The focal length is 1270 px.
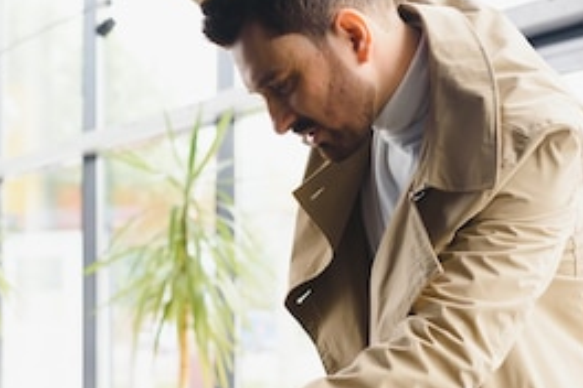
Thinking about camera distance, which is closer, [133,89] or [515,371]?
[515,371]

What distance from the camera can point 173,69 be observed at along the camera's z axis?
6.34 meters

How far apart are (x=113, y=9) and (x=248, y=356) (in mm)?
2361

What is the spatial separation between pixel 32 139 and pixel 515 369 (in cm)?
680

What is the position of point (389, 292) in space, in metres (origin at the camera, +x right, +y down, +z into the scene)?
(0.13, 0.13, 1.74)

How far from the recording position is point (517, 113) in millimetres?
1660

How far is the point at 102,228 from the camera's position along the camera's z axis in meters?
7.19

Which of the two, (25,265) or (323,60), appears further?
(25,265)

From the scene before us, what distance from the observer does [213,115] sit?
571 cm

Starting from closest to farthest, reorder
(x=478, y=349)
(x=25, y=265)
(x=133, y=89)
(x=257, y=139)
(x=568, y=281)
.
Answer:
(x=478, y=349) < (x=568, y=281) < (x=257, y=139) < (x=133, y=89) < (x=25, y=265)

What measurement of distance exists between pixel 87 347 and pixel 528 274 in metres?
5.79

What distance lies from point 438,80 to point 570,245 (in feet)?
1.06

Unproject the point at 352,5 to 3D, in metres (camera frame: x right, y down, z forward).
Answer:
(0.08, -0.25, 1.72)

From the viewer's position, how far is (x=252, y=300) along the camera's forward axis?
537 cm

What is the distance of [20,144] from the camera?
8.34 metres

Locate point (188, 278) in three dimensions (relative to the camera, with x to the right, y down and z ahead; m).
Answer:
(-0.41, 0.34, 5.13)

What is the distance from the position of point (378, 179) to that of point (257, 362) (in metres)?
3.70

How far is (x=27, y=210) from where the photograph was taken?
8.24 meters

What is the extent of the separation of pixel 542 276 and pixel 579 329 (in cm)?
22

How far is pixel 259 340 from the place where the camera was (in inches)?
219

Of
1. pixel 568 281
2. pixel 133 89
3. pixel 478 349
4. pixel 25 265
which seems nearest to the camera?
pixel 478 349

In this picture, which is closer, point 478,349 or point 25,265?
point 478,349

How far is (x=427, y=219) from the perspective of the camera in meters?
1.72
